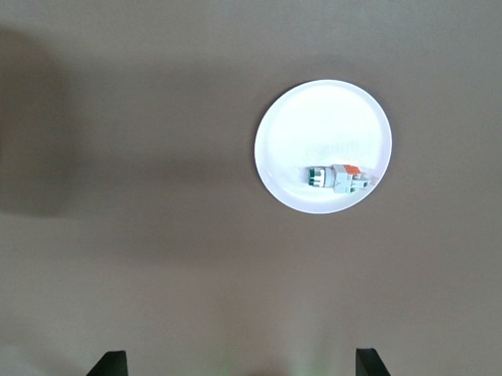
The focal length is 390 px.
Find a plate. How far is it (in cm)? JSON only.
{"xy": [326, 122], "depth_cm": 51.4}
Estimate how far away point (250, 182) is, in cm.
55.4
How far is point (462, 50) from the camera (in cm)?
48.3
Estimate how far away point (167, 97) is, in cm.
50.2
